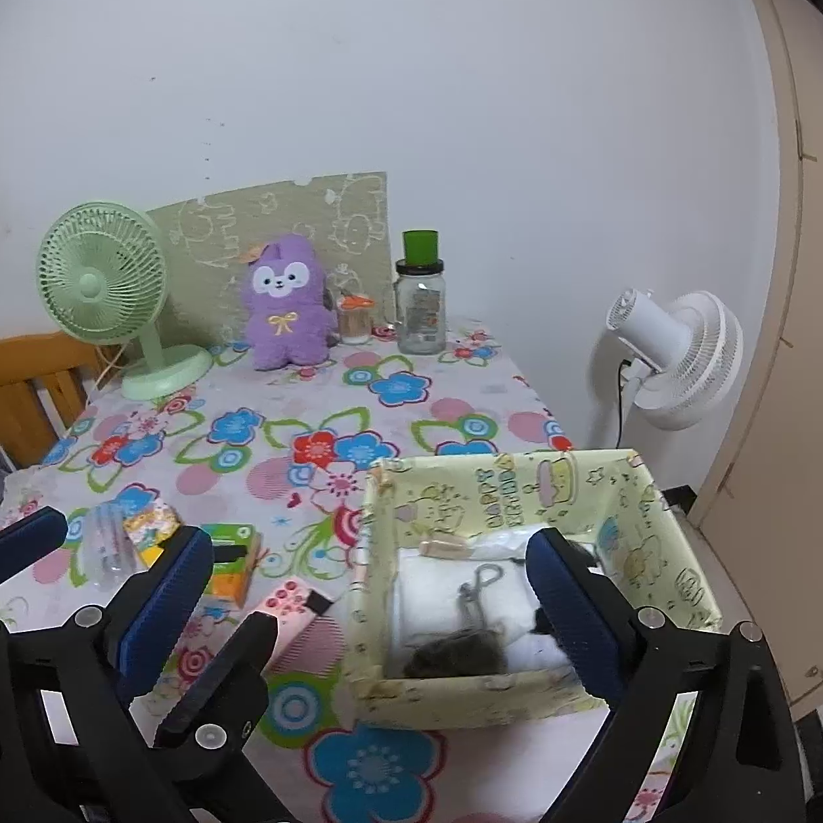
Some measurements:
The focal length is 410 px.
<question>Which direction should a lid resting on the white fan at (674, 357) be shifted in the image to cover the green lid instead, right or left?</question>
<answer>left</answer>
<question>Which way would you flick the purple plush toy, left or right from the camera's view, to shrink its gap to the green fan at (110, 285)?</question>
<answer>left</answer>
<question>Would it be wrong to say the white fan at (674, 357) is in the right half of the picture?</question>
<answer>no</answer>
<question>Of the left or right border of the picture, which does the green fan at (110, 285) sit nearer to?</question>
<answer>left</answer>
<question>Would the purple plush toy be left of centre in a horizontally flipped copy of this image?</question>
<answer>no</answer>
